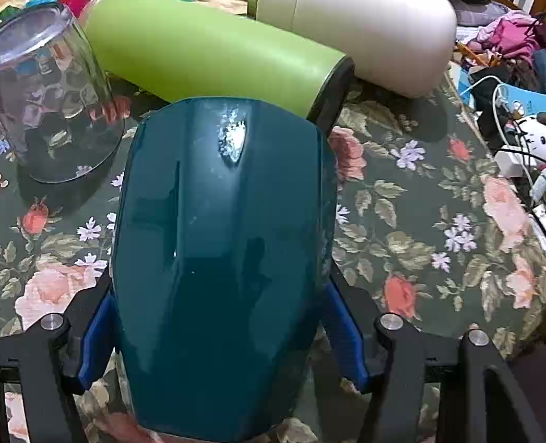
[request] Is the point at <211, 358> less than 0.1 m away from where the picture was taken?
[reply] yes
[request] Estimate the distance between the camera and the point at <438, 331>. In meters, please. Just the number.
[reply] 0.142
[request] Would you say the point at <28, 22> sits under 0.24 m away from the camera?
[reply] yes
